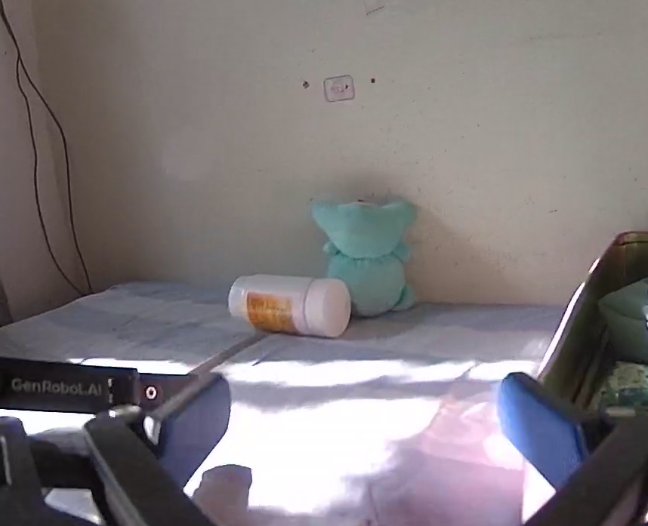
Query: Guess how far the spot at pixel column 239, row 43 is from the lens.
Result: It's 57.5 cm away.
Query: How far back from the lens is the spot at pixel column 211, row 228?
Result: 67.9 cm.
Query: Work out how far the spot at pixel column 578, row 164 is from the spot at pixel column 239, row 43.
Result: Around 37.2 cm, point to point.
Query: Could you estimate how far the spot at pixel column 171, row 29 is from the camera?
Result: 62.3 cm, roughly.
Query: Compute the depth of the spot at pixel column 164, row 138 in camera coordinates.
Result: Roughly 68.1 cm from the viewpoint.
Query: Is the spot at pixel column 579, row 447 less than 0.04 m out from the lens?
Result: No
